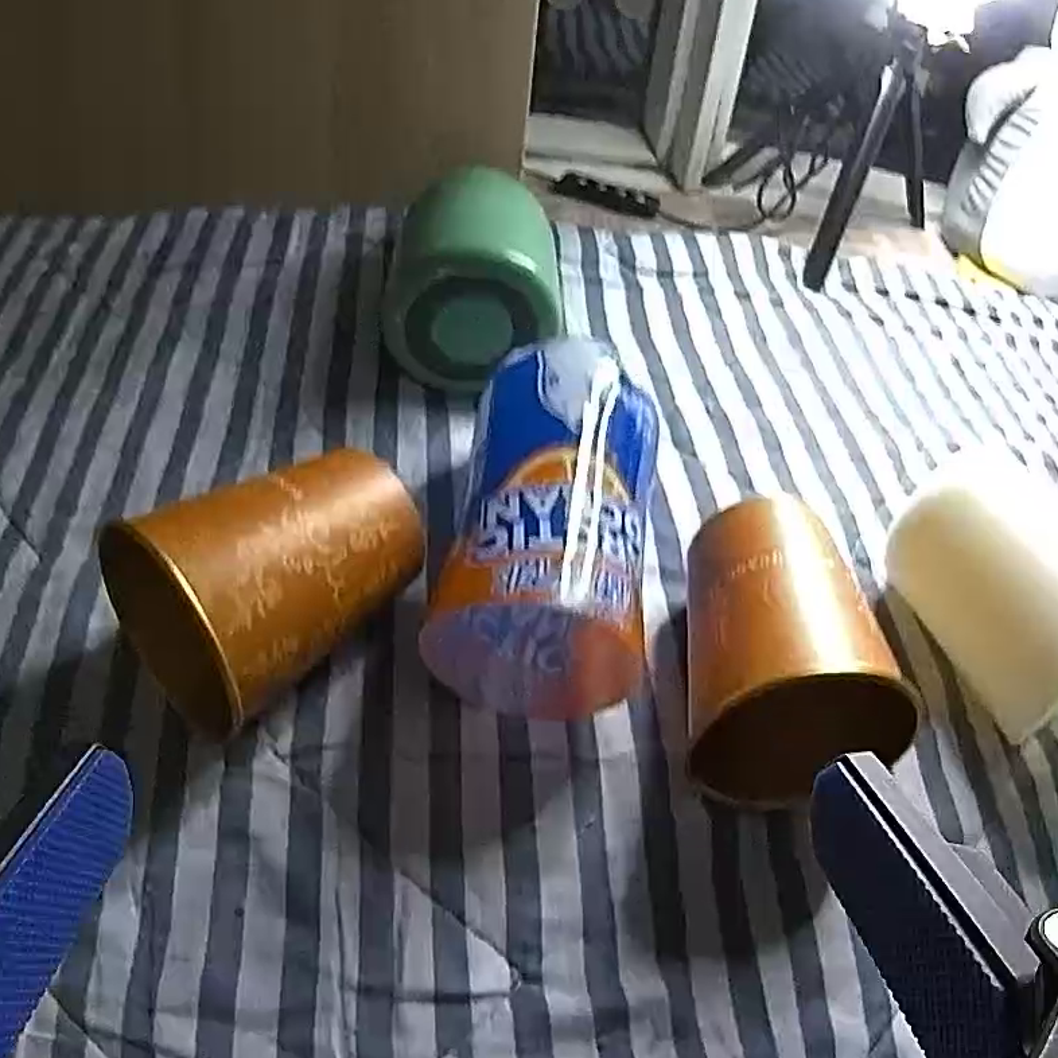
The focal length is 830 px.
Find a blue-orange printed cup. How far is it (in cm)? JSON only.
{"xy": [548, 532], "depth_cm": 23.7}
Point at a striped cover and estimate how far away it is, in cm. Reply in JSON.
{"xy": [334, 934], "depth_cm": 21.0}
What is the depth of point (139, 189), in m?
0.454
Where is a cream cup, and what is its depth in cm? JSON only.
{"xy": [1015, 591], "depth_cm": 24.2}
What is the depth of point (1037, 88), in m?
0.449
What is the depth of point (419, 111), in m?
0.436
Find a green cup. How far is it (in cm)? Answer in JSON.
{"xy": [477, 281], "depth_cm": 33.3}
